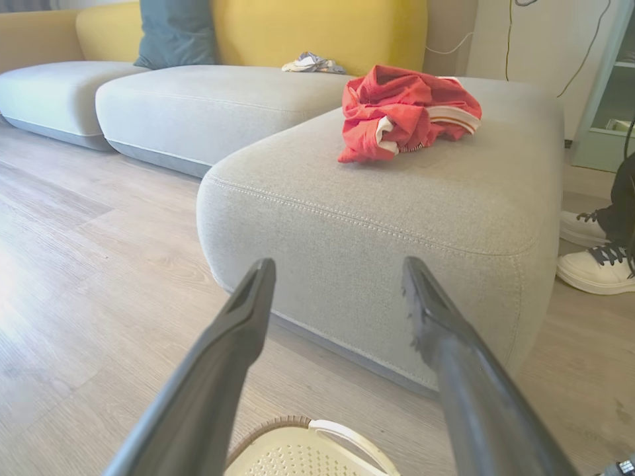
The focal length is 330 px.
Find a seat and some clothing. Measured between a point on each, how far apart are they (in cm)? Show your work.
Seat: at (391, 211), depth ~ 41.1 cm
Clothing: at (403, 112), depth ~ 44.9 cm
Offset in the image plane ~ 14.2 cm
Depth offset = 44.9 - 41.1 = 3.8 cm
Total distance = sqrt(offset in the image plane**2 + depth offset**2) = sqrt(14.2**2 + 3.8**2) = 14.7 cm
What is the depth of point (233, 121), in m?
0.990
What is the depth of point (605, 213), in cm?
85.0
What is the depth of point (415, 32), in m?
1.275
